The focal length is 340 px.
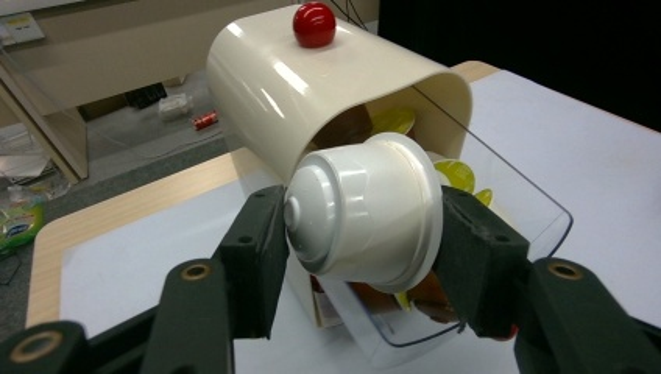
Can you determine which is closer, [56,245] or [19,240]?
[56,245]

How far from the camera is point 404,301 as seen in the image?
180 millimetres

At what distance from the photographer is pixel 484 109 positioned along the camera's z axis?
20.42 inches

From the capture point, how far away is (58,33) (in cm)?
123.3

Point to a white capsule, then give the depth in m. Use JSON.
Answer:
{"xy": [367, 211], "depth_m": 0.086}

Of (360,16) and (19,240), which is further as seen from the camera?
(360,16)

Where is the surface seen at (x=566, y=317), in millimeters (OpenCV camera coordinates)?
(38, 21, 54)

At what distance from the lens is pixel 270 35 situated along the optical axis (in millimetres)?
226

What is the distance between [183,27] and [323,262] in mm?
1582

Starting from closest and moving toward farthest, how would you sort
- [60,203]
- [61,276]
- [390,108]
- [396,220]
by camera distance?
[396,220] < [390,108] < [61,276] < [60,203]

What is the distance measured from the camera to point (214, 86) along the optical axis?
0.249m

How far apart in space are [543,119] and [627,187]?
0.148m

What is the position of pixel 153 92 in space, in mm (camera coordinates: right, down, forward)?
(-1069, -572, 2032)

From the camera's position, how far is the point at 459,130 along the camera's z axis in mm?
220

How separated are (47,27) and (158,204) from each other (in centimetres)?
125.1

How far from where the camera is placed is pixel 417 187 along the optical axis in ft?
0.302

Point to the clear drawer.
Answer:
(505, 194)

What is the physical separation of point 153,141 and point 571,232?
6.050 ft

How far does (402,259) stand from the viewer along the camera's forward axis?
92 millimetres
